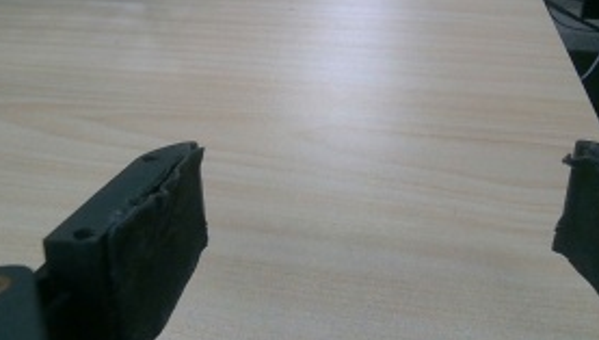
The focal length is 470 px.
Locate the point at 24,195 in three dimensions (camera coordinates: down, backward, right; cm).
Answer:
(0.9, -18.4, -10.1)

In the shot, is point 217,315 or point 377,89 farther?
point 377,89

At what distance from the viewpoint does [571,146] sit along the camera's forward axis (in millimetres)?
185

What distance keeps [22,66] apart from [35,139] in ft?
0.226

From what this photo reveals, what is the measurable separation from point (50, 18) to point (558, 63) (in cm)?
29.4

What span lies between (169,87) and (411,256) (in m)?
0.144

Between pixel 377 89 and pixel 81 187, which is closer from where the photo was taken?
pixel 81 187

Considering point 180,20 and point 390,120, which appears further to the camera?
point 180,20

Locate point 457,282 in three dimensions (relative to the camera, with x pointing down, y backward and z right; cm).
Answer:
(3.5, -14.4, 4.9)

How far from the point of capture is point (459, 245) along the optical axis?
0.154 metres

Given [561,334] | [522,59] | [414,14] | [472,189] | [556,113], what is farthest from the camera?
[414,14]

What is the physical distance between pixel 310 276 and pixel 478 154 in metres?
0.087

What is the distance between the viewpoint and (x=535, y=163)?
18.0 cm

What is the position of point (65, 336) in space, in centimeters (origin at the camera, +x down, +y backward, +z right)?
(2.2, -6.9, -3.2)

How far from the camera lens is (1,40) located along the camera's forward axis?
10.79 inches

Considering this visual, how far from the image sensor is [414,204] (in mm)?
169

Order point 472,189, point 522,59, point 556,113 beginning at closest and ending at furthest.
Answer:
point 472,189, point 556,113, point 522,59

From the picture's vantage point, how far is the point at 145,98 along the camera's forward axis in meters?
0.225

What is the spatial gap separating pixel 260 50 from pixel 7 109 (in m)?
0.121

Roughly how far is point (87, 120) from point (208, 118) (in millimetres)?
54

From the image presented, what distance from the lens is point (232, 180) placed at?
183mm

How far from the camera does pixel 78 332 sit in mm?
70

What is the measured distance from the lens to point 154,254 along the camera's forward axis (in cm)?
7.9
